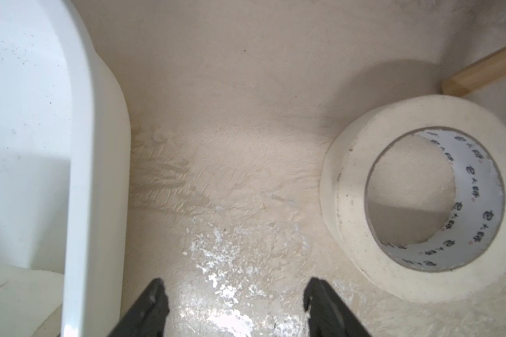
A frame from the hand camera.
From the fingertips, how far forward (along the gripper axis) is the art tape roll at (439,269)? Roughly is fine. 0.05 m
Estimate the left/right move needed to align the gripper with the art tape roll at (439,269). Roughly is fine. 0.12 m to the right
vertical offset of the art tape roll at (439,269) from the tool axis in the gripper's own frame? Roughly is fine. 0.04 m down
